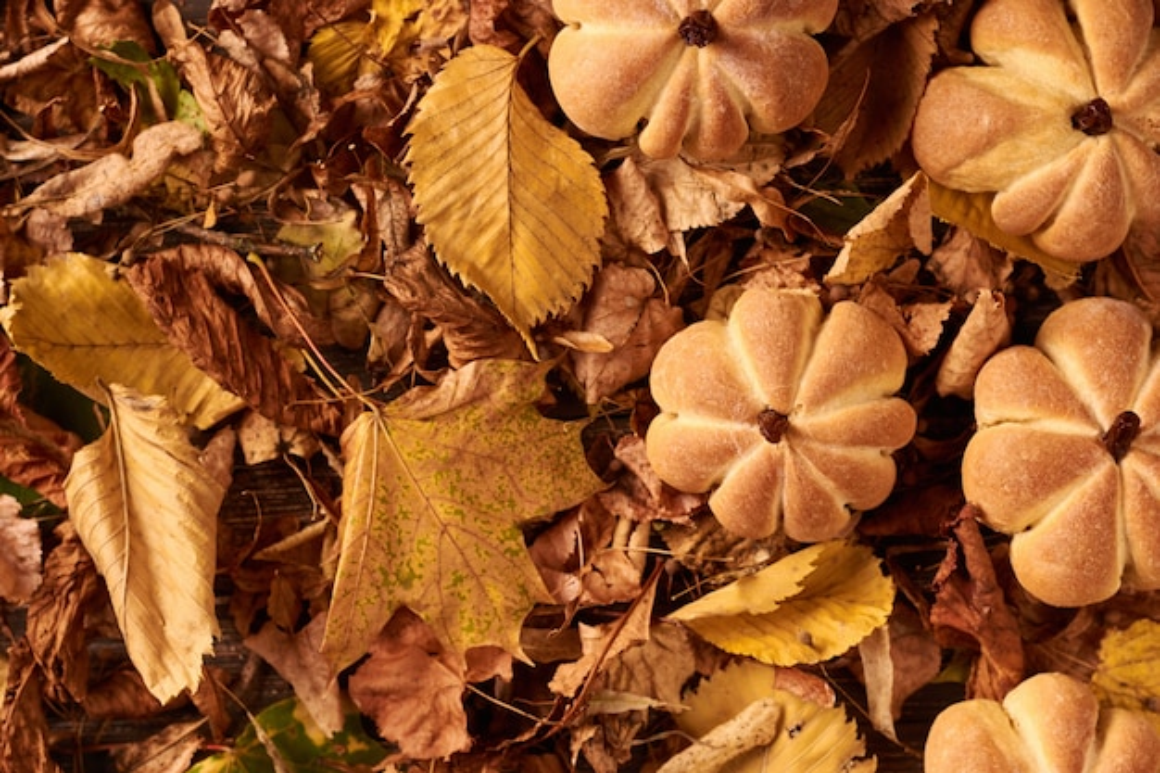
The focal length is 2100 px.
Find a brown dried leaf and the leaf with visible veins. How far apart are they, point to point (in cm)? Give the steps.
Brown dried leaf: pixel (230, 345), depth ≈ 66.5 cm
Leaf with visible veins: pixel (453, 508), depth ≈ 64.7 cm
Offset across the image ≈ 8.8 cm
Depth offset = 66.5 − 64.7 = 1.8 cm
Total distance = √(offset across the image² + depth offset²) = √(8.8² + 1.8²) = 9.0 cm
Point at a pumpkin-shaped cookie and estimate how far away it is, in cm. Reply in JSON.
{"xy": [782, 414], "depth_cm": 61.8}
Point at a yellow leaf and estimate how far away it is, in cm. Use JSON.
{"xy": [151, 536], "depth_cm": 65.4}
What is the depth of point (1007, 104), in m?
0.624
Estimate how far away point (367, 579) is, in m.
0.644
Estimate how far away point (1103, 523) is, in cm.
61.4
